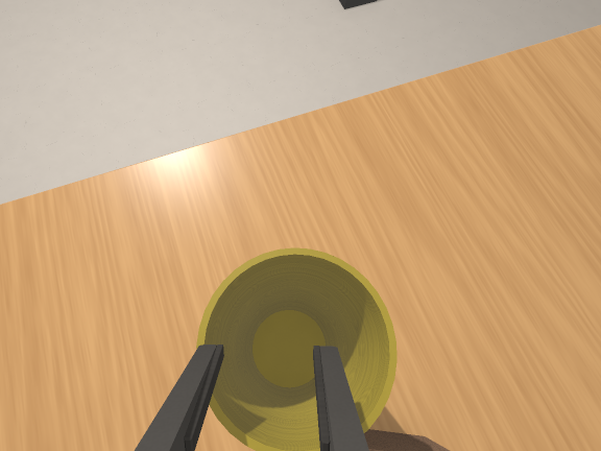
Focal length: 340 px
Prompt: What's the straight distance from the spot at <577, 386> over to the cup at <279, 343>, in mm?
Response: Around 207 millimetres, point to point.

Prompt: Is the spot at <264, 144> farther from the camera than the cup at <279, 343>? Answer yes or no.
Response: Yes.

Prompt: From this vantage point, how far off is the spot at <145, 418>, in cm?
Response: Looks like 21 centimetres.

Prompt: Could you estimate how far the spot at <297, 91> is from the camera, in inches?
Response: 51 inches.

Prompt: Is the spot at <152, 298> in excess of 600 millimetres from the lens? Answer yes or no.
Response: No.

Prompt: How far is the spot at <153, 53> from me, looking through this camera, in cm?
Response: It's roughly 131 centimetres from the lens.

